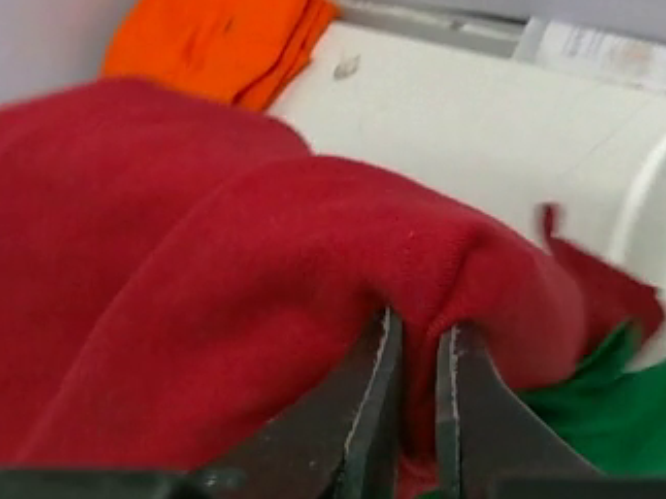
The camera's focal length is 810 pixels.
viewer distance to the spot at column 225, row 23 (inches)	35.3
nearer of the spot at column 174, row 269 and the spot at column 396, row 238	spot at column 396, row 238
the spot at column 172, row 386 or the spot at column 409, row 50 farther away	spot at column 409, row 50
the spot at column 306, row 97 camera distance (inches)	32.9
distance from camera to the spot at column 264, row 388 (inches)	6.3
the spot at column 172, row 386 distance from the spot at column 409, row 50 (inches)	27.1
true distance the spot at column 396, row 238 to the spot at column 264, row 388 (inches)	1.6
